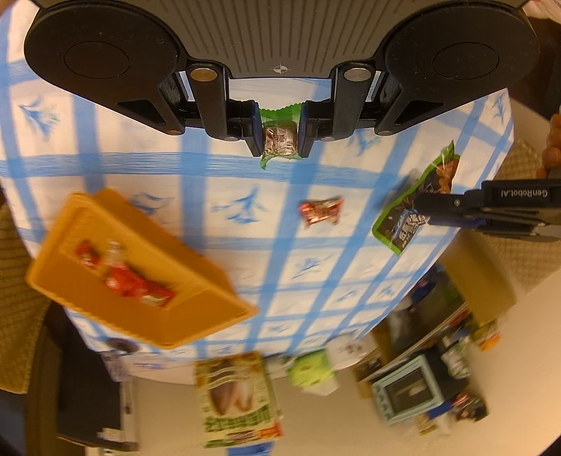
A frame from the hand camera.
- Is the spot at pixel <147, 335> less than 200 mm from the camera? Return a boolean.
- False
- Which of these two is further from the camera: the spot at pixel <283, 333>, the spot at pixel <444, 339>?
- The spot at pixel <444, 339>.
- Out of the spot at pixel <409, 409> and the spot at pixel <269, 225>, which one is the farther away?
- The spot at pixel <409, 409>.
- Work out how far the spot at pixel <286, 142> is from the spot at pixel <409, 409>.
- About 1452 mm.
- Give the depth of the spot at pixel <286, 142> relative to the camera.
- About 127 mm.
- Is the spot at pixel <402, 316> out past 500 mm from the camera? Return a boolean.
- True
